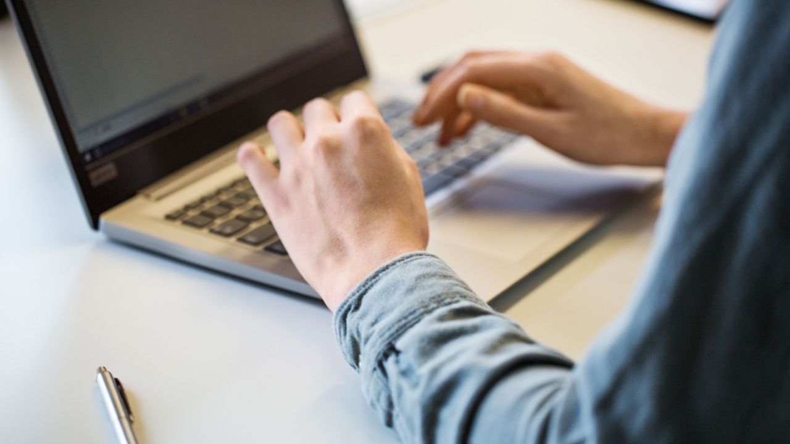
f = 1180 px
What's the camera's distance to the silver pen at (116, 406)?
Close to 645 mm.
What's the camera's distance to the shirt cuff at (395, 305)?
Close to 616 mm.
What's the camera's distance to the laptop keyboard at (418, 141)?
Close to 895 mm.
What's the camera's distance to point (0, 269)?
Close to 782 mm.
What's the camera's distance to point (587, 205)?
Close to 817 mm.
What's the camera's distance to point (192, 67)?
Close to 837 mm.
